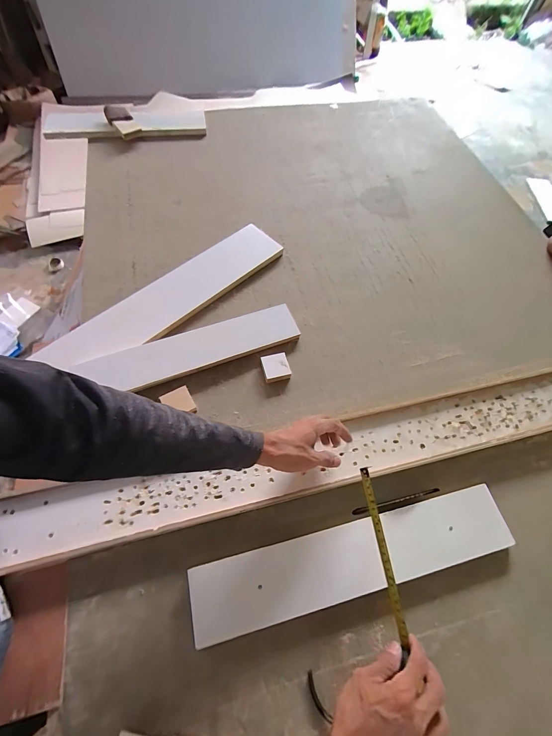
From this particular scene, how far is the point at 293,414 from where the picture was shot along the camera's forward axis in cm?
58.3

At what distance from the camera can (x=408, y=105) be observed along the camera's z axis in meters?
1.068

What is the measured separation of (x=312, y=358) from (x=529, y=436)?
0.426 m

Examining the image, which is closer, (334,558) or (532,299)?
(334,558)

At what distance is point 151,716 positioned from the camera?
389 mm

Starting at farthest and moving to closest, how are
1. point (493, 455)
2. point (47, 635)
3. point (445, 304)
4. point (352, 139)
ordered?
point (352, 139) → point (445, 304) → point (493, 455) → point (47, 635)

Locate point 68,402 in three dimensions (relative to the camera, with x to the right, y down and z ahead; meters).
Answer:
(-0.209, 0.035, 0.309)

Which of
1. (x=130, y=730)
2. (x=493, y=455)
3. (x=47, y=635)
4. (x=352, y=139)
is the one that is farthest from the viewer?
(x=352, y=139)

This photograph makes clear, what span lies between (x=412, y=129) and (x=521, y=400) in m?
0.951

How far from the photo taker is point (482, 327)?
27.35 inches

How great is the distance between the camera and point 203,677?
16.23 inches

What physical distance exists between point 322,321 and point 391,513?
15.75 inches

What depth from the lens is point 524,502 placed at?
0.526 meters

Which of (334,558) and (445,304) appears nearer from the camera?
(334,558)

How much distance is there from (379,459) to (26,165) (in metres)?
2.642

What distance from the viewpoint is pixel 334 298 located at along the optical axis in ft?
2.339

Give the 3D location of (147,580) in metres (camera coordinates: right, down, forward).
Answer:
(-0.189, 0.312, 0.451)

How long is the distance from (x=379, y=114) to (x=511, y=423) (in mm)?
1034

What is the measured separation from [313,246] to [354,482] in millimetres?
571

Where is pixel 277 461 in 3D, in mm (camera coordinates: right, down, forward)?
(2, 126, 413)

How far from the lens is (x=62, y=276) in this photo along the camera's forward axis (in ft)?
5.726

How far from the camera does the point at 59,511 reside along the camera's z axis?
18.62 inches
